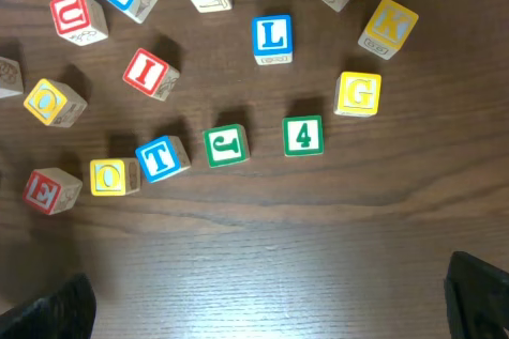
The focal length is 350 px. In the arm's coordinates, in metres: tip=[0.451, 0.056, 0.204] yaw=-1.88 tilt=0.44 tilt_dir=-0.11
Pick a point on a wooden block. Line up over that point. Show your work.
Wooden block: at (75, 8)
Spot straight below the gripper: (282, 205)
Error right in the picture ≈ -0.168 m
Error up in the picture ≈ 0.164 m
Picture right, in the arm's axes = (cos(yaw), sin(yaw)) = (cos(-1.88), sin(-1.88)) = (-0.304, -0.953)
Picture up, in the arm's axes = (-sin(yaw), cos(yaw)) = (0.953, -0.304)
Move = error right × picture right + error up × picture up = -0.168 × (-0.304, -0.953) + 0.164 × (0.953, -0.304) = (0.207, 0.110) m
New position = tip + move = (0.451, 0.056) + (0.207, 0.110) = (0.658, 0.166) m
Length of the move = √(0.207² + 0.110²) = 0.234 m
Lined up before moving (within 0.02 m)? 0.234 ≥ 0.02, so no
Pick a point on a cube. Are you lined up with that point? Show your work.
Cube: at (54, 187)
Spot straight below the gripper: (282, 205)
Error right in the picture ≈ -0.191 m
Error up in the picture ≈ 0.016 m
Picture right, in the arm's axes = (cos(yaw), sin(yaw)) = (cos(-1.88), sin(-1.88)) = (-0.304, -0.953)
Picture up, in the arm's axes = (-sin(yaw), cos(yaw)) = (0.953, -0.304)
Move = error right × picture right + error up × picture up = -0.191 × (-0.304, -0.953) + 0.016 × (0.953, -0.304) = (0.073, 0.177) m
New position = tip + move = (0.451, 0.056) + (0.073, 0.177) = (0.524, 0.233) m
Length of the move = √(0.073² + 0.177²) = 0.191 m
Lined up (within 0.02 m)? 0.191 ≥ 0.02, so no
